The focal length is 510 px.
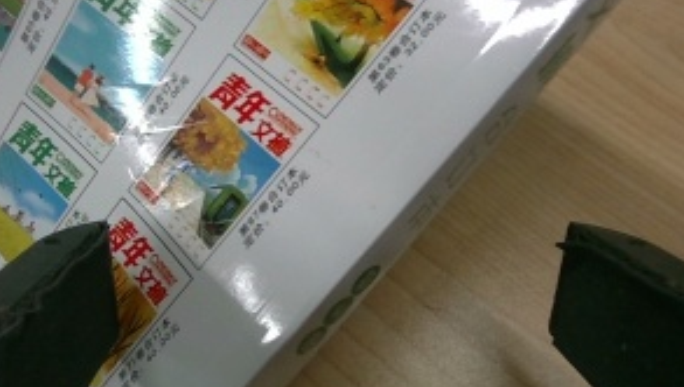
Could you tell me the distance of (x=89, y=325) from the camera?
0.073 m

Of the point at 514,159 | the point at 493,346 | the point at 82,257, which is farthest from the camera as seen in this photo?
the point at 514,159

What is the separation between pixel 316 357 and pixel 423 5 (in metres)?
0.092

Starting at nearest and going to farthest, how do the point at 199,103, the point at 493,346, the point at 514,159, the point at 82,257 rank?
the point at 82,257 < the point at 199,103 < the point at 493,346 < the point at 514,159

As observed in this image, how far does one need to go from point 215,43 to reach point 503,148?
0.319ft

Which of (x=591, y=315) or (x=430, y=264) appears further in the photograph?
(x=430, y=264)

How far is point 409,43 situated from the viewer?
0.273ft

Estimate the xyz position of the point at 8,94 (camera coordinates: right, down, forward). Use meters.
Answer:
(-0.076, -0.023, 0.108)

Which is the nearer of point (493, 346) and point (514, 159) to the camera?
point (493, 346)

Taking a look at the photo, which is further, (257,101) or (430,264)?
(430,264)

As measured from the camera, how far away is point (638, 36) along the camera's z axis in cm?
17.1

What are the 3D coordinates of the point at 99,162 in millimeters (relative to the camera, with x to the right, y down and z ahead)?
(-49, -6, 98)

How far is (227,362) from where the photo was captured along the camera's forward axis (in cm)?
8.4

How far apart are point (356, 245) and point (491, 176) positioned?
0.250 ft

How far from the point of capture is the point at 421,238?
5.79 inches

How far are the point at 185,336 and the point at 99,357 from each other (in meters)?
0.015

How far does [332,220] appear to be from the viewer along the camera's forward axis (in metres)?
0.094

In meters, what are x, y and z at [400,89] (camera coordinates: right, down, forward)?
(0.009, -0.017, 0.083)

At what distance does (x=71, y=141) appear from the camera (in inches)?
3.95

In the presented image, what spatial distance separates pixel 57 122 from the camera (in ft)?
0.333

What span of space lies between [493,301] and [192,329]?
3.28 inches

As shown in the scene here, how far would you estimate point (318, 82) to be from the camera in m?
0.087
